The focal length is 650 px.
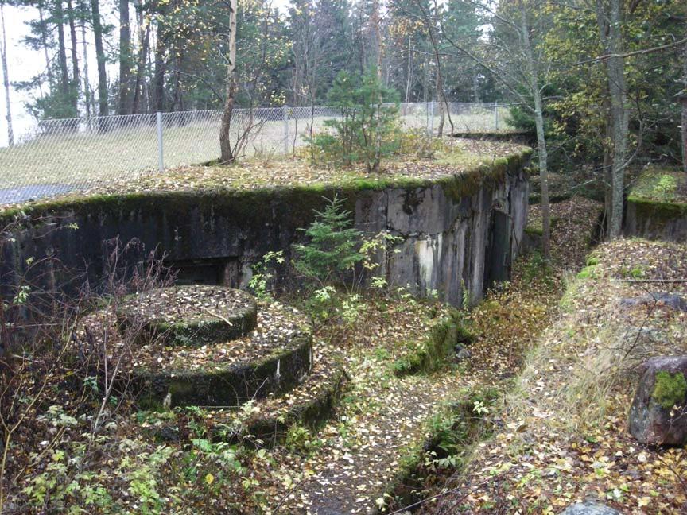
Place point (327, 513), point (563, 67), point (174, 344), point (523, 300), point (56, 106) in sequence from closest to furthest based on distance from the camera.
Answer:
1. point (327, 513)
2. point (174, 344)
3. point (523, 300)
4. point (563, 67)
5. point (56, 106)

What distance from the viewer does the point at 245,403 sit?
6793 mm

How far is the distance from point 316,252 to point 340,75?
13.1 ft

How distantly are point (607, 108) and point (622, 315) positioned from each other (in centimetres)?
1169

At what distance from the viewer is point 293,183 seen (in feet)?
37.3

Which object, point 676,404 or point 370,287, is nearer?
point 676,404

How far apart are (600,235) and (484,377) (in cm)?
970

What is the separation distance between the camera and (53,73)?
28.1 m

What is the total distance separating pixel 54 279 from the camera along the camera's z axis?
8953 millimetres

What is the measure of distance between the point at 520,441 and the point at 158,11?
2394 cm

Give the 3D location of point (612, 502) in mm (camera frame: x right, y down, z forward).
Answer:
(1832, 1670, 4398)

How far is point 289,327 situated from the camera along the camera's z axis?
7926 mm

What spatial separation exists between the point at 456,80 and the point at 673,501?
3555cm

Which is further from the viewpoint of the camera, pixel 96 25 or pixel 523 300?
pixel 96 25

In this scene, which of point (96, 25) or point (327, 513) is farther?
point (96, 25)

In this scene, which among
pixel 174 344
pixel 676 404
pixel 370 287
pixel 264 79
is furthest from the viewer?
pixel 264 79

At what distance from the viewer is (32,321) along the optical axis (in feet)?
24.4

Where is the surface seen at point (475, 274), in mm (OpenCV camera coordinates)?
(3001, 388, 14648)

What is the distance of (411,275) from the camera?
11.9 m

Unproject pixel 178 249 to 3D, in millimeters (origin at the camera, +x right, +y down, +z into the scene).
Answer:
(-2659, -122, 10414)

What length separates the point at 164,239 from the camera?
10.3 meters

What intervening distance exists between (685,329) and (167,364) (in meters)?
5.32

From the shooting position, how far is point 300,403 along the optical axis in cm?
712
